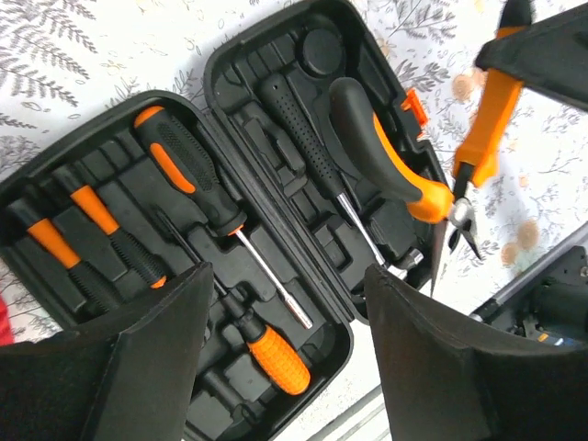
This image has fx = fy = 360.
* **the black tool case seen at (317, 41) left or right of hand:** Right.
* **the black-handled screwdriver seen at (175, 149) left or right of hand:** Left.
* **the black tool case seen at (317, 41) ahead of fingertips along the tool axis:** 8 in.
* **camera range to the black-handled screwdriver seen at (175, 149):** 9 in.
